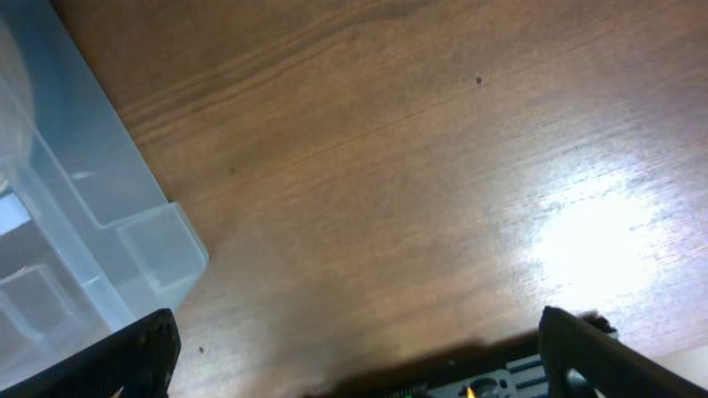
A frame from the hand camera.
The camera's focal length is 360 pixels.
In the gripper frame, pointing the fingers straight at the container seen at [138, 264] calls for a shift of 0.200 meters to the left and 0.125 meters down.
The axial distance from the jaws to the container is 0.205 meters.
